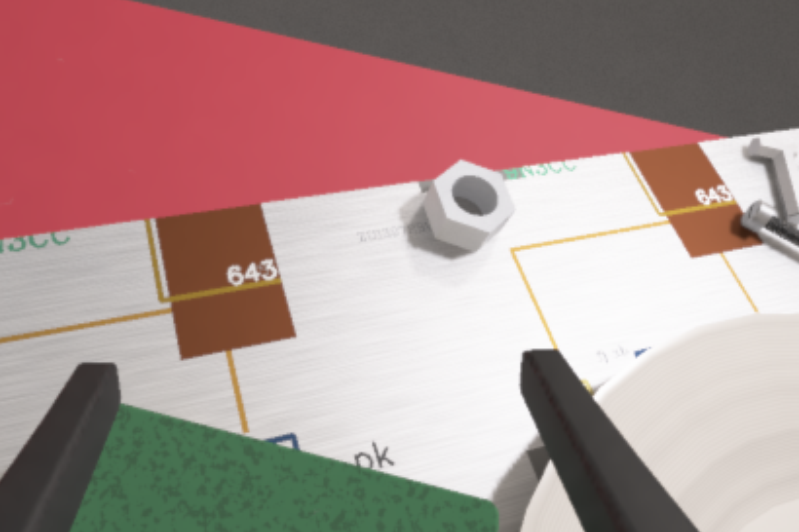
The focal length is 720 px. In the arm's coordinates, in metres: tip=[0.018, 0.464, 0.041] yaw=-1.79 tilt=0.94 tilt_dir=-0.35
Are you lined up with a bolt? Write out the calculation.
Bolt: at (792, 234)
Spot straight below the gripper: (280, 459)
Offset right in the picture ≈ 0.196 m
Offset up in the picture ≈ 0.092 m
Picture right, in the arm's axes = (cos(yaw), sin(yaw)) = (cos(-1.79), sin(-1.79)) = (-0.217, -0.976)
Picture up, in the arm's axes = (-sin(yaw), cos(yaw)) = (0.976, -0.217)
Move = offset right × picture right + offset up × picture up = 0.196 × (-0.217, -0.976) + 0.092 × (0.976, -0.217) = (0.047, -0.211) m
New position = tip + move = (0.018, 0.464) + (0.047, -0.211) = (0.065, 0.253) m
Distance to move = √(0.047² + (-0.211)²) = 0.216 m
Lined up (within 0.02 m)? 0.216 ≥ 0.02, so no
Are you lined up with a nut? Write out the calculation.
Nut: at (472, 190)
Spot straight below the gripper: (280, 459)
Offset right in the picture ≈ 0.072 m
Offset up in the picture ≈ 0.102 m
Picture right, in the arm's axes = (cos(yaw), sin(yaw)) = (cos(-1.79), sin(-1.79)) = (-0.217, -0.976)
Picture up, in the arm's axes = (-sin(yaw), cos(yaw)) = (0.976, -0.217)
Move = offset right × picture right + offset up × picture up = 0.072 × (-0.217, -0.976) + 0.102 × (0.976, -0.217) = (0.084, -0.092) m
New position = tip + move = (0.018, 0.464) + (0.084, -0.092) = (0.102, 0.372) m
Distance to move = √(0.084² + (-0.092)²) = 0.125 m
Lined up (within 0.02 m)? 0.125 ≥ 0.02, so no
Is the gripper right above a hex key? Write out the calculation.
Hex key: at (784, 176)
Spot straight below the gripper: (280, 459)
Offset right in the picture ≈ 0.206 m
Offset up in the picture ≈ 0.121 m
Picture right, in the arm's axes = (cos(yaw), sin(yaw)) = (cos(-1.79), sin(-1.79)) = (-0.217, -0.976)
Picture up, in the arm's axes = (-sin(yaw), cos(yaw)) = (0.976, -0.217)
Move = offset right × picture right + offset up × picture up = 0.206 × (-0.217, -0.976) + 0.121 × (0.976, -0.217) = (0.073, -0.227) m
New position = tip + move = (0.018, 0.464) + (0.073, -0.227) = (0.091, 0.237) m
Distance to move = √(0.073² + (-0.227)²) = 0.238 m
Lined up (within 0.02 m)? 0.238 ≥ 0.02, so no
